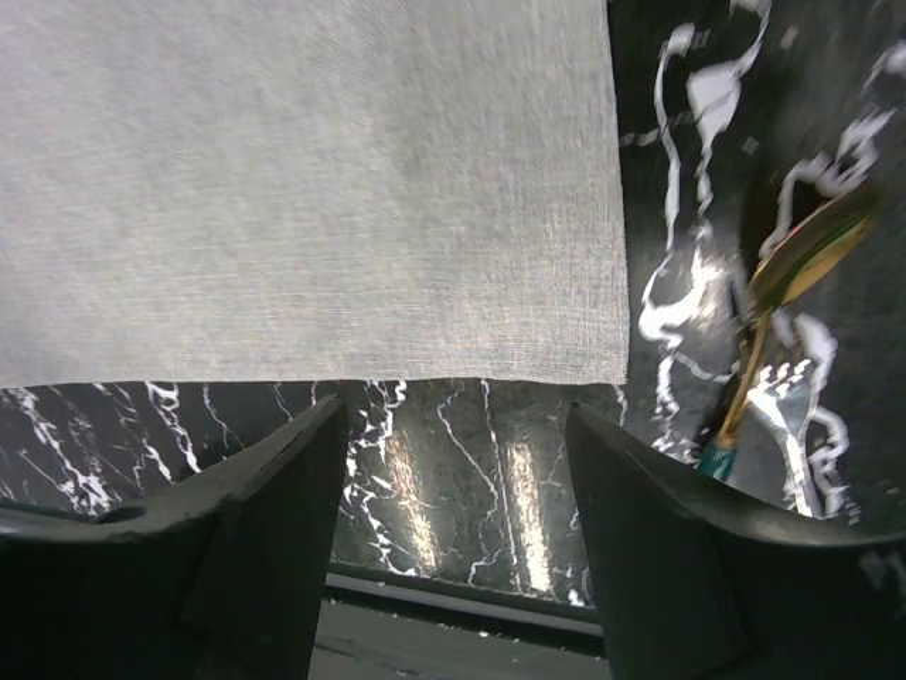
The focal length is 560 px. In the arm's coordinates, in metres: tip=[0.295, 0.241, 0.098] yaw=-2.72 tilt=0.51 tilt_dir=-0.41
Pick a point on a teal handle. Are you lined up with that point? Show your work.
Teal handle: at (718, 459)
Where the gripper would land: (530, 297)
Gap right in the picture ≈ 0.081 m
Gap up in the picture ≈ -0.055 m
Picture right, in the arm's axes = (cos(yaw), sin(yaw)) = (cos(-2.72), sin(-2.72)) = (-0.912, -0.409)
Picture up, in the arm's axes = (-sin(yaw), cos(yaw)) = (0.409, -0.912)
Move = gap right · picture right + gap up · picture up = 0.081 · (-0.912, -0.409) + (-0.055) · (0.409, -0.912) = (-0.096, 0.017) m
Goal = tip + move = (0.295, 0.241) + (-0.096, 0.017) = (0.199, 0.258) m
Distance to move = √((-0.096)² + 0.017²) = 0.097 m
Lined up (within 0.02 m)? 0.097 ≥ 0.02, so no
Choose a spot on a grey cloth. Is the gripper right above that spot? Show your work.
Grey cloth: at (259, 190)
Where the gripper would land: (530, 297)
Gap right in the picture ≈ -0.118 m
Gap up in the picture ≈ 0.035 m
Picture right, in the arm's axes = (cos(yaw), sin(yaw)) = (cos(-2.72), sin(-2.72)) = (-0.912, -0.409)
Picture up, in the arm's axes = (-sin(yaw), cos(yaw)) = (0.409, -0.912)
Move = gap right · picture right + gap up · picture up = -0.118 · (-0.912, -0.409) + 0.035 · (0.409, -0.912) = (0.122, 0.016) m
Goal = tip + move = (0.295, 0.241) + (0.122, 0.016) = (0.417, 0.257) m
Distance to move = √(0.122² + 0.016²) = 0.123 m
Lined up (within 0.02 m)? 0.123 ≥ 0.02, so no
